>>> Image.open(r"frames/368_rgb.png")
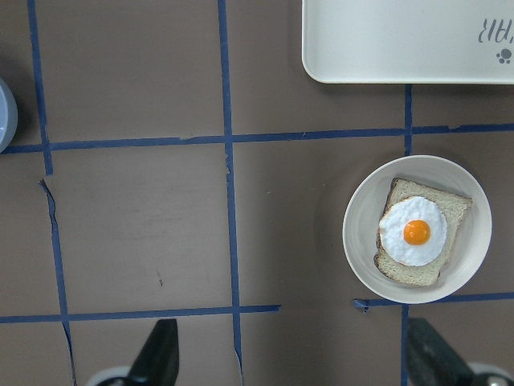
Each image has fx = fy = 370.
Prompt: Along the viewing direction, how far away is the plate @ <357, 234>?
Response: Approximately 50.7 cm.

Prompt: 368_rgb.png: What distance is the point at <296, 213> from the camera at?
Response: Approximately 51.1 cm.

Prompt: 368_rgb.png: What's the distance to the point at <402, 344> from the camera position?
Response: Approximately 53.8 cm.

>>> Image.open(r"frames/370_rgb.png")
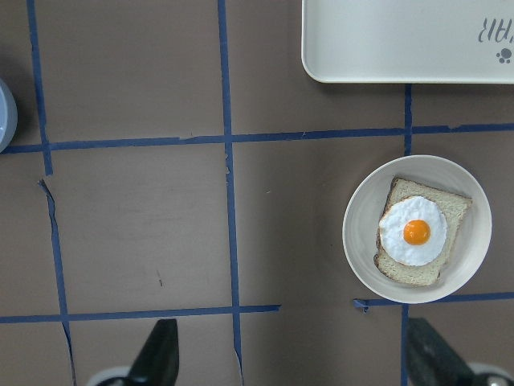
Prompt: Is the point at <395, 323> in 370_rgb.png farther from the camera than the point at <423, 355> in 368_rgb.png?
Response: Yes.

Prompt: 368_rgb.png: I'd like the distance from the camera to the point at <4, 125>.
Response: Approximately 46.1 cm.

